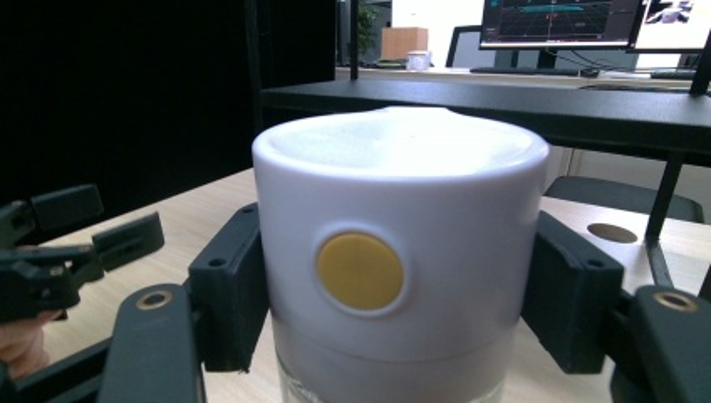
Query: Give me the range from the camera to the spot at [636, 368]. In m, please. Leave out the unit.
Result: 0.063
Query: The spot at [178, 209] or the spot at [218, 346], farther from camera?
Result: spot at [178, 209]
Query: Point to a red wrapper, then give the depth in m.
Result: Not in this picture.
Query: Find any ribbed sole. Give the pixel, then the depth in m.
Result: Not found.
